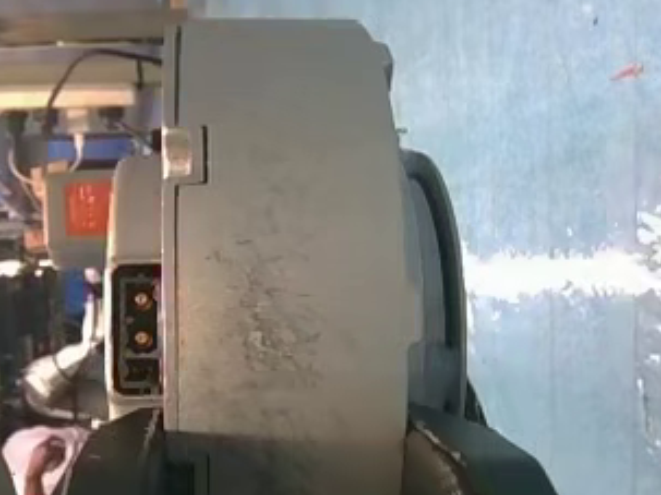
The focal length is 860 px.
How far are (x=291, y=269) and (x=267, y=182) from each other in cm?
1.0

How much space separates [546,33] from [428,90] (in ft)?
0.282

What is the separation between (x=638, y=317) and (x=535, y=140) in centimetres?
6.7

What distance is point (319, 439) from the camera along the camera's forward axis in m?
0.090

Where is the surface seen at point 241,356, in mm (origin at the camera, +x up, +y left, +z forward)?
(-11, 9, 90)

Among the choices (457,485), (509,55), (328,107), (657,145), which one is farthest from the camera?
(509,55)

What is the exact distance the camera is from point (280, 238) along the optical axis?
9.3 cm

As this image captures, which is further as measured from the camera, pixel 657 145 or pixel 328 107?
pixel 657 145

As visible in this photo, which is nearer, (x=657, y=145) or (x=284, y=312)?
(x=284, y=312)

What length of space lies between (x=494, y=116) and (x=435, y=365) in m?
0.194

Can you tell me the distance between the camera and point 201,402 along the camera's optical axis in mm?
89

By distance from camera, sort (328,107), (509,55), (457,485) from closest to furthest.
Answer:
1. (457,485)
2. (328,107)
3. (509,55)

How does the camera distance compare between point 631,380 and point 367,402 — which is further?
point 631,380

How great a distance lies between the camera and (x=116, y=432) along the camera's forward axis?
85mm

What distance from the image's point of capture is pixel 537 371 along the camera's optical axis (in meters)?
0.258

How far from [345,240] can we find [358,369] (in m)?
0.014

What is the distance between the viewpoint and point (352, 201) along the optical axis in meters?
0.095

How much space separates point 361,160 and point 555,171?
16.3cm

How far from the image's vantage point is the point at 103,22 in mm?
819

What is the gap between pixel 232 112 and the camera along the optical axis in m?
0.100

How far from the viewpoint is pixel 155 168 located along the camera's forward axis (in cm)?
10.6

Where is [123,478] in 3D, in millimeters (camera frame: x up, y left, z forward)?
(-21, 19, 75)

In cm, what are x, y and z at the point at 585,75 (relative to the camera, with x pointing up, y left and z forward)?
(4.2, -6.3, 23.6)
